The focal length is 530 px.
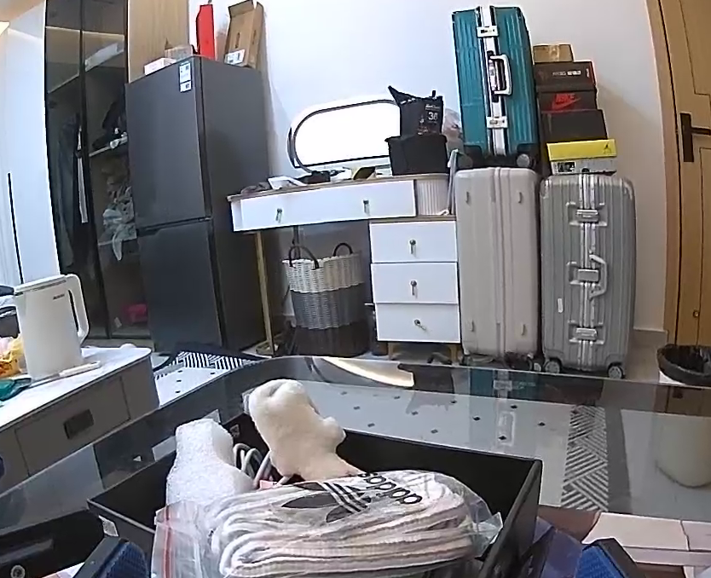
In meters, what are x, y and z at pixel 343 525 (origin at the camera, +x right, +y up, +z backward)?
(-0.004, -0.075, -0.155)

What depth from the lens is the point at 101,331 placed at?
292.4 cm

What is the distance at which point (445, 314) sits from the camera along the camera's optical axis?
6.570 ft

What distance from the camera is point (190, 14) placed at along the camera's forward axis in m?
2.710

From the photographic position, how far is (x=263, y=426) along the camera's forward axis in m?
0.245

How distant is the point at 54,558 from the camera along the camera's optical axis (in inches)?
5.02

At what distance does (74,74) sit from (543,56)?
2.491m

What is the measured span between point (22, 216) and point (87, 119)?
83.8cm

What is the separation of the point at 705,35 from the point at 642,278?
120.8 centimetres

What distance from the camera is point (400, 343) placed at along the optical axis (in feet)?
7.095

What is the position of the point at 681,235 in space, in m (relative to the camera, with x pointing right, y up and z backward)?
(1.413, 0.302, -1.979)

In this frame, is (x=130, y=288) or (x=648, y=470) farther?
(x=130, y=288)

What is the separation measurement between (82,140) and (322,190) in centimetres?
161.7

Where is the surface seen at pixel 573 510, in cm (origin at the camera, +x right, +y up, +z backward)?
(14.0, -13.5, -29.0)

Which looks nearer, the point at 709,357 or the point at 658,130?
the point at 709,357

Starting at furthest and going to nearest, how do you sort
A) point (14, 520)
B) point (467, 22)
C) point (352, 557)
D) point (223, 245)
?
point (223, 245), point (467, 22), point (14, 520), point (352, 557)

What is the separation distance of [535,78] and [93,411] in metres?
1.868

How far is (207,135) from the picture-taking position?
228.9 centimetres

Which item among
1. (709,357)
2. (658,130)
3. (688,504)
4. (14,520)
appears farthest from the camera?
(658,130)

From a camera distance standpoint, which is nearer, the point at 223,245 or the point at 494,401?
the point at 494,401

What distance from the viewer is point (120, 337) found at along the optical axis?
2.820m

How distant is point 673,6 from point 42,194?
3.527m

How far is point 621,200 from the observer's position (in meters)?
1.627
